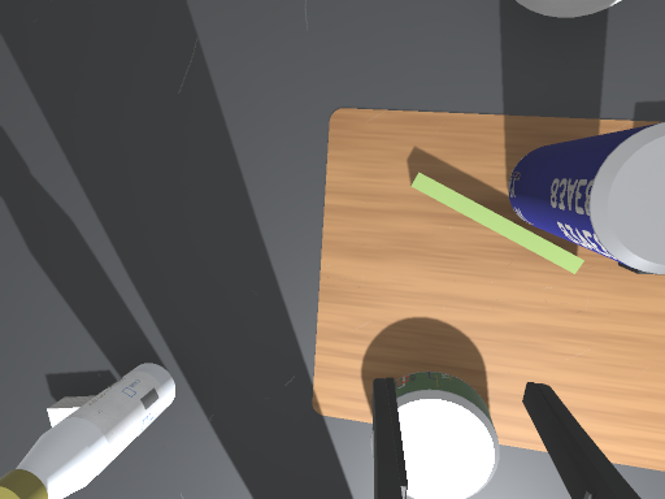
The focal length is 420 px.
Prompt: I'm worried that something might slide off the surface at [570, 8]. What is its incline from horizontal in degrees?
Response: 90

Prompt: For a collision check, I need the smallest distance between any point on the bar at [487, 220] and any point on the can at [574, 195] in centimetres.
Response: 0.4

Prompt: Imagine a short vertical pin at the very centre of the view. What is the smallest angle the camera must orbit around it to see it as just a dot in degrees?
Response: 14

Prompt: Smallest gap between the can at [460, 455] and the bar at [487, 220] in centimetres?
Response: 10.3

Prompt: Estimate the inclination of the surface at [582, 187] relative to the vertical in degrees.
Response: 0

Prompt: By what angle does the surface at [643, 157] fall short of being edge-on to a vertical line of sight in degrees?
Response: 90

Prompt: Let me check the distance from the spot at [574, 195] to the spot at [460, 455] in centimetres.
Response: 19.4

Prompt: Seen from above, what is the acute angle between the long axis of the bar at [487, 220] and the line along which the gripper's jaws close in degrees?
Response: 27

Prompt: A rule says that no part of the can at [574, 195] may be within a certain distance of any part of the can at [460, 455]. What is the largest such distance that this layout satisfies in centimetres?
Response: 11.8

